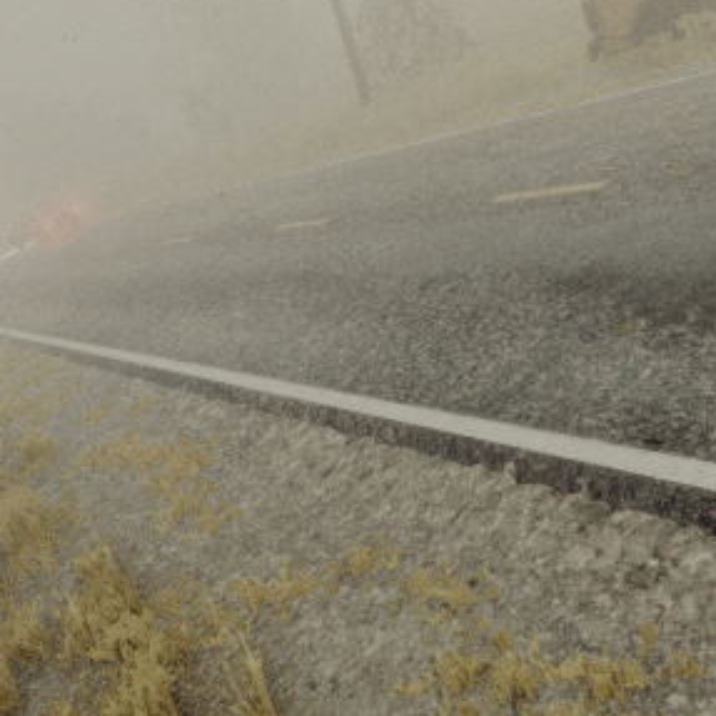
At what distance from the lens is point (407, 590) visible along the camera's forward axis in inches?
180

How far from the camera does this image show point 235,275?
11.8 metres

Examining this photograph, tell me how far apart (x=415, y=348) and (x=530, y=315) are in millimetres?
1015

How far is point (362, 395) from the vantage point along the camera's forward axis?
6.62m

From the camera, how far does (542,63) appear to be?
15.4 m

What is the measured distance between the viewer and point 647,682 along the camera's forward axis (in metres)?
3.44

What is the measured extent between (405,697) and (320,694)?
505mm

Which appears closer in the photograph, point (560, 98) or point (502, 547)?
point (502, 547)

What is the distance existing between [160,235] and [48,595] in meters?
13.4

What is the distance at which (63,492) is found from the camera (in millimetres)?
8024

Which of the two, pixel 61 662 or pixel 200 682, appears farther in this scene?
pixel 61 662

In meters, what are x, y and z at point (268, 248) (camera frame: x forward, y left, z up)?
(12.39, 1.45, 1.73)

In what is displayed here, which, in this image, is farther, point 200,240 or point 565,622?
point 200,240

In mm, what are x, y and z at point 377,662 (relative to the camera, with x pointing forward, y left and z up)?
(4186, -87, -1572)

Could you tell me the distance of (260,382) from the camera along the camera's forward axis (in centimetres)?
788

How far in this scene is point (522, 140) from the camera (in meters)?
11.4

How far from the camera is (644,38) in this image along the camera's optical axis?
13063 millimetres

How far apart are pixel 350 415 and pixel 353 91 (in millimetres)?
23425

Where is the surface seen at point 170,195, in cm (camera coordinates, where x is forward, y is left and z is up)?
(2798, 677, 581)

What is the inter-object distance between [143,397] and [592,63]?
418 inches

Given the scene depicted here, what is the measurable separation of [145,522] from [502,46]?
18138 millimetres

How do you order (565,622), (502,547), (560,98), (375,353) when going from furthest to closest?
(560,98) → (375,353) → (502,547) → (565,622)

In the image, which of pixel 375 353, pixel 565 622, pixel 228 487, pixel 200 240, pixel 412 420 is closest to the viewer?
pixel 565 622
